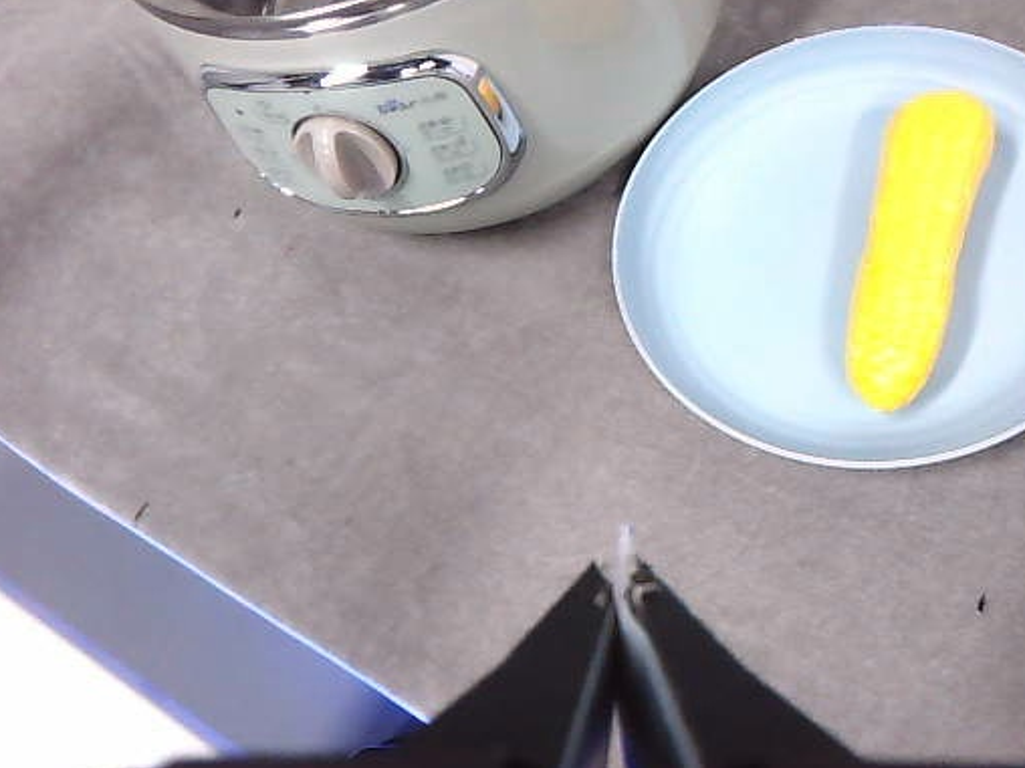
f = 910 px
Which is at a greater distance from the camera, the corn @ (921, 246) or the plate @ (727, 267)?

the plate

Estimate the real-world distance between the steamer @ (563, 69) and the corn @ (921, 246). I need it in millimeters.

148 mm

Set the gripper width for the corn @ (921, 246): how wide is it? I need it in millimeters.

34 mm

